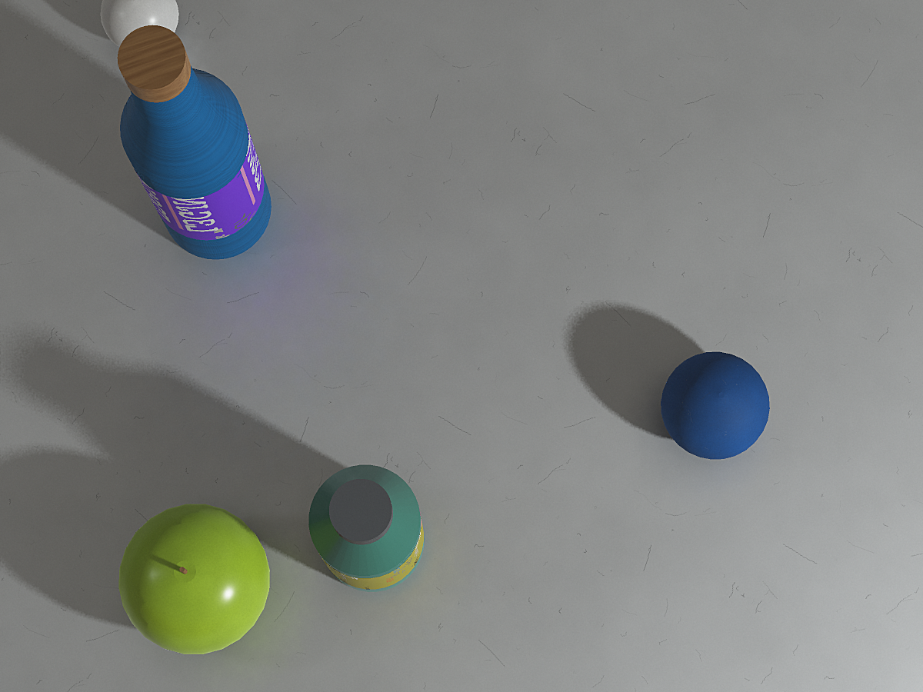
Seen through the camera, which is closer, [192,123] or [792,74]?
[192,123]

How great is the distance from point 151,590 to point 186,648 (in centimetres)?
3.7

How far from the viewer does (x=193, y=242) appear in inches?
41.74

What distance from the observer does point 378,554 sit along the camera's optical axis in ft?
3.15

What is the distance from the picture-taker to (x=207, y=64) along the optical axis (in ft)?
3.66

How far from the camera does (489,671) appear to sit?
1.04 metres

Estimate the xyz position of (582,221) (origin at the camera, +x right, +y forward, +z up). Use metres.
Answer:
(0.067, 1.093, 0.069)

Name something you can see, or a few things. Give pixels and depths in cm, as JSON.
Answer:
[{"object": "ball", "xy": [714, 405], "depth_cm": 101.4}]

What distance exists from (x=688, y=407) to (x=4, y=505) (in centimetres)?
36.8

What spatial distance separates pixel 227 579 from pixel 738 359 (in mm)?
287

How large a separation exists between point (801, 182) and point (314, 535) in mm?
343

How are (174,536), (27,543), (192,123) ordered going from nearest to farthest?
(192,123) → (174,536) → (27,543)

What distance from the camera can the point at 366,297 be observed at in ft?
3.56

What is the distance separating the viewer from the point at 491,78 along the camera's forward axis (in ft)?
3.65

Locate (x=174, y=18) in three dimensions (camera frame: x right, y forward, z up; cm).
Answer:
(-15.8, 109.3, 18.1)

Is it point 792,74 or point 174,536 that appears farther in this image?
point 792,74

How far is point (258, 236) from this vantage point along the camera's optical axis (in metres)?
1.09

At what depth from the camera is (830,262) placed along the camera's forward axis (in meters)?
1.09
